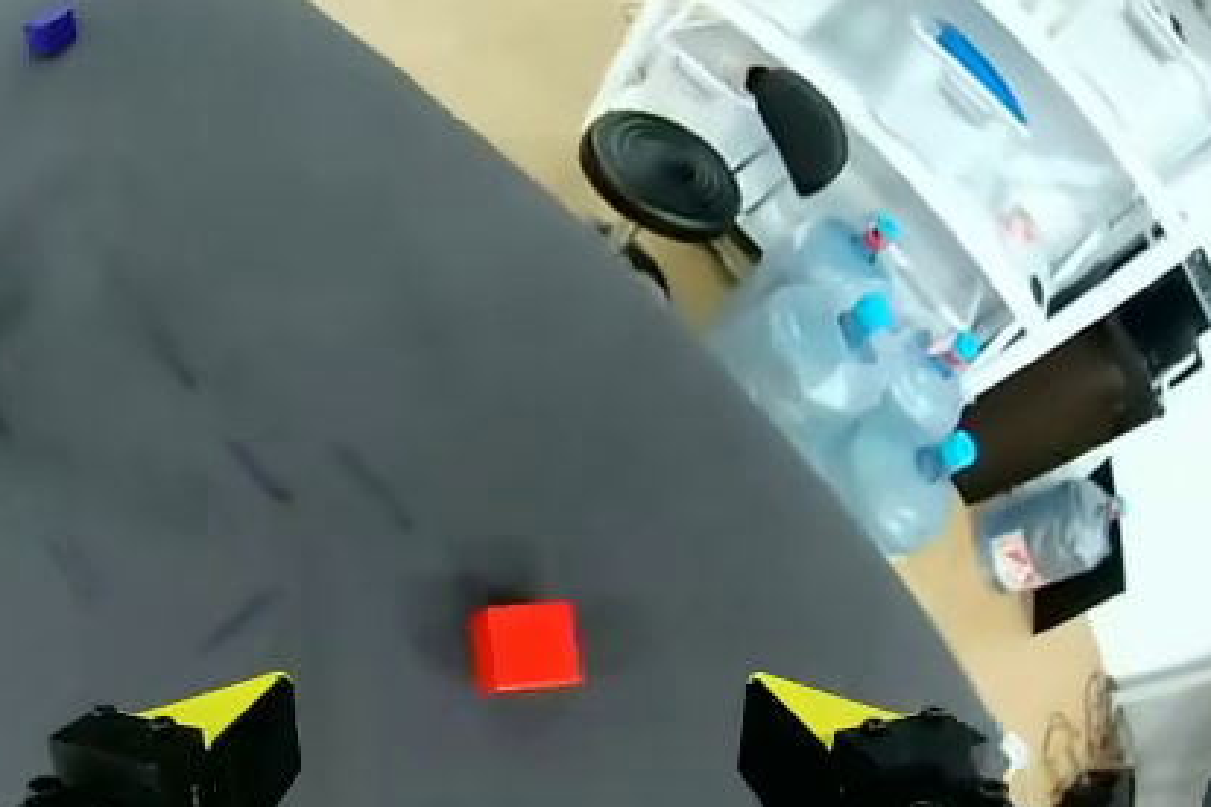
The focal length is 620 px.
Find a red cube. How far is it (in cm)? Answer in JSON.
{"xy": [527, 647], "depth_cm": 20.8}
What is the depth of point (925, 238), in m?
1.218
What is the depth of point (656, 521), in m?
0.276
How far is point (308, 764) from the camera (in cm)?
19.5
